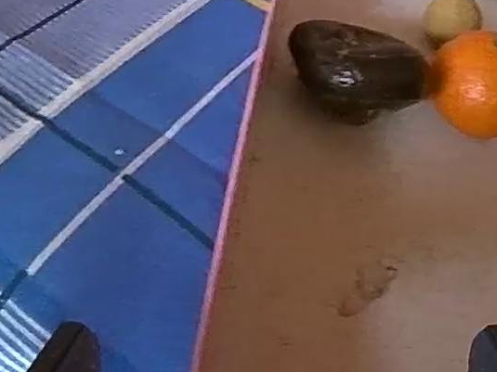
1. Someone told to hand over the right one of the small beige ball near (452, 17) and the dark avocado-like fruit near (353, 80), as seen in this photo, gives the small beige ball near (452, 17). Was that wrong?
no
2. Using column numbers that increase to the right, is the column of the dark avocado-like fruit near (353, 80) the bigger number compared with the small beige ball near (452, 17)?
no
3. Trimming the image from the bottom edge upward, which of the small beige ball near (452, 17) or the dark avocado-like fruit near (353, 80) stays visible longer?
the small beige ball
